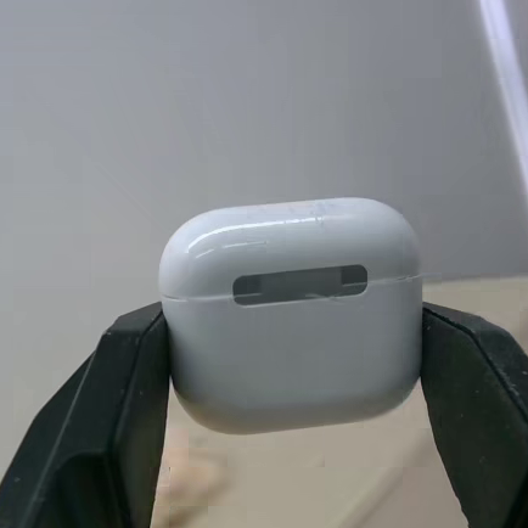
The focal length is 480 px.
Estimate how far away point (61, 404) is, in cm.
6.6
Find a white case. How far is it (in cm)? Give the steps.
Pixel: (291, 312)
Endpoints: (169, 328), (421, 301)
Span in the image = √((421 - 169)² + (328 - 301)²) = 253 px
Real span ≈ 4.7 cm
Depth = focal length × real span / span in the image = 480 × 4.7 / 253 = 8.9 cm
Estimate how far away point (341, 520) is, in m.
0.346
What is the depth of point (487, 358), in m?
0.072
